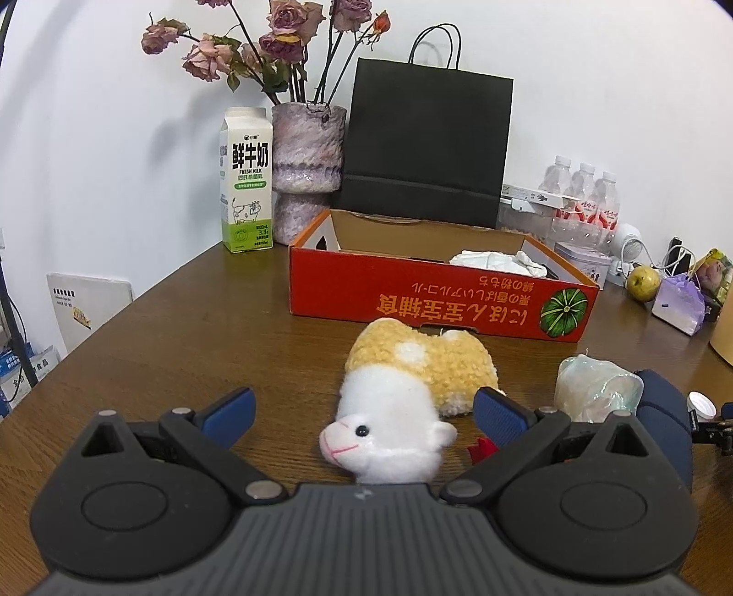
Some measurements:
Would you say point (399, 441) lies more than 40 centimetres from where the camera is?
No.

